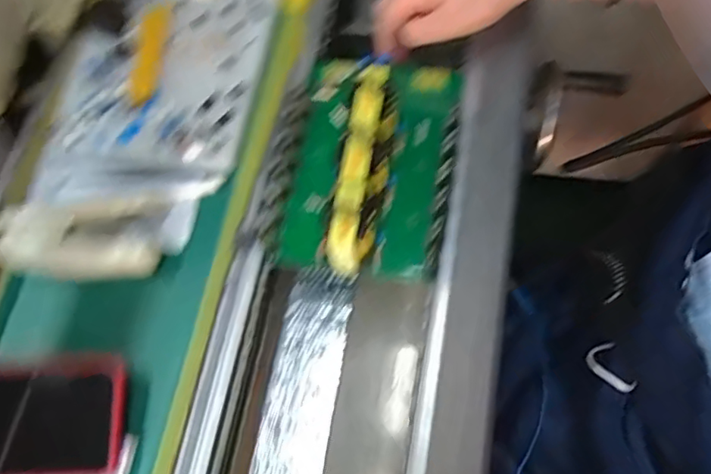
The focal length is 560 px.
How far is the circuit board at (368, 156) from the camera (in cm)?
40.9
